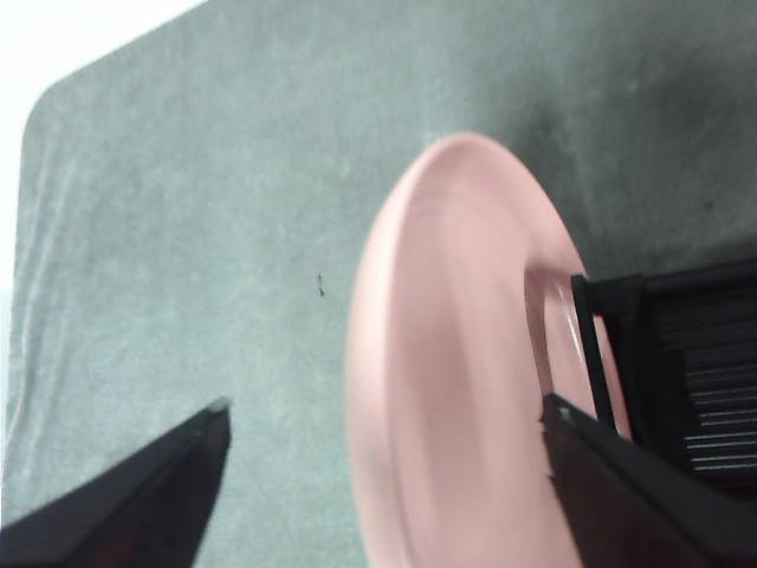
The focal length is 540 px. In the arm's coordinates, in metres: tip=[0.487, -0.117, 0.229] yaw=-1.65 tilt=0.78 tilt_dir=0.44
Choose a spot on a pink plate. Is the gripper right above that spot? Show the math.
Pink plate: pixel (464, 328)
Going straight down, the gripper lands at: (523, 430)
Gap right in the image: about -0.009 m
Gap up in the image: about 0.038 m
Image right, in the arm's axes = (cos(yaw), sin(yaw)) = (cos(-1.65), sin(-1.65)) = (-0.079, -0.997)
Image up, in the arm's axes = (-sin(yaw), cos(yaw)) = (0.997, -0.079)
Move = gap right * image right + gap up * image up = -0.009 * (-0.079, -0.997) + 0.038 * (0.997, -0.079) = (0.039, 0.006) m
New position = tip + move = (0.487, -0.117) + (0.039, 0.006) = (0.526, -0.111) m
Distance to move = sqrt(0.039^2 + 0.006^2) = 0.039 m
Lined up (within 0.02 m)? 0.039 >= 0.02, so no
